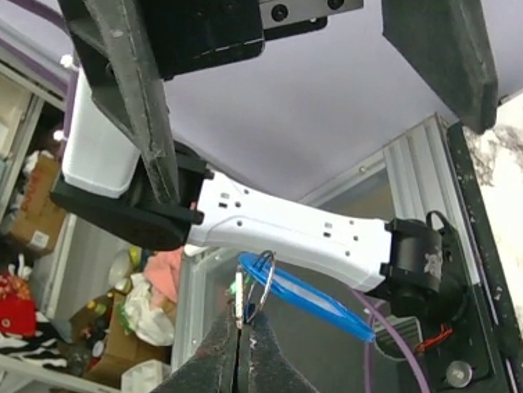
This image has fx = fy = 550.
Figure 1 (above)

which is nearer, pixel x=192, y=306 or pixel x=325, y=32 Pixel x=325, y=32.
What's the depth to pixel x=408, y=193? 30.4 inches.
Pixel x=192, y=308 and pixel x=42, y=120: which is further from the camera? Pixel x=42, y=120.
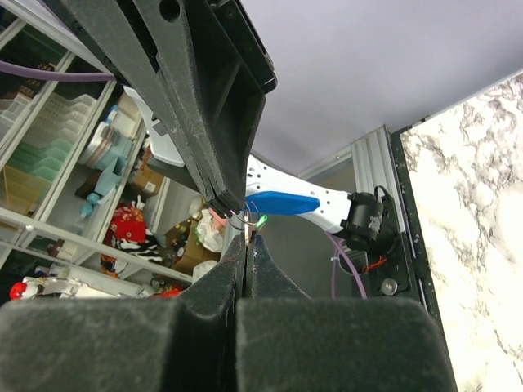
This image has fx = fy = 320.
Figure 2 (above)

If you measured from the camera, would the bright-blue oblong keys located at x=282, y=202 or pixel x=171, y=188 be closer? The bright-blue oblong keys located at x=282, y=202.
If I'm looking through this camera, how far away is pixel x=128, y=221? 78.7 inches.
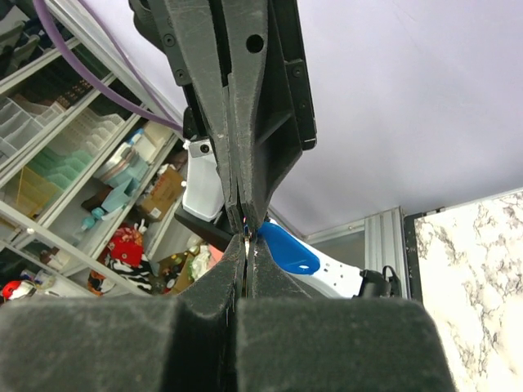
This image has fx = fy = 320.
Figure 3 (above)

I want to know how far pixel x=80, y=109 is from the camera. 82.8 inches.
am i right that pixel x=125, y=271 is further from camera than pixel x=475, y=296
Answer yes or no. Yes.
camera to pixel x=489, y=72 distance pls 20.6 inches.
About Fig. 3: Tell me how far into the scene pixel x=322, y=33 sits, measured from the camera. 21.0 inches.
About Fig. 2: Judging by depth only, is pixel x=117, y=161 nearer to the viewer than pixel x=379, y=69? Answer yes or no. No.
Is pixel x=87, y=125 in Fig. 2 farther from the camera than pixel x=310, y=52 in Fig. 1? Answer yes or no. Yes.
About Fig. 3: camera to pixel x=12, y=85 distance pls 72.9 inches.
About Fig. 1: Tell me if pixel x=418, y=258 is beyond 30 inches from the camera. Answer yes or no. No.
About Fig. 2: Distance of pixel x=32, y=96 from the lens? 78.1 inches.
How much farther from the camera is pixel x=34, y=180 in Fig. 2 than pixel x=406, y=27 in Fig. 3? 50.1 inches.
